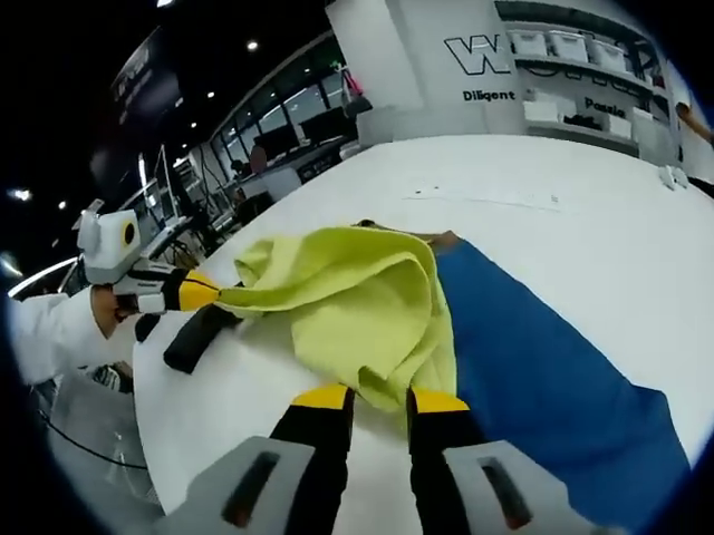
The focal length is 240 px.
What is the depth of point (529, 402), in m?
0.105
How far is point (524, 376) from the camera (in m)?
0.119
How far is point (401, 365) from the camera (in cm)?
12.3
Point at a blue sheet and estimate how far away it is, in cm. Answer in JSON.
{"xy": [547, 362], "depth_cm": 11.8}
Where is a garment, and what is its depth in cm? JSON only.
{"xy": [351, 297], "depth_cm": 14.8}
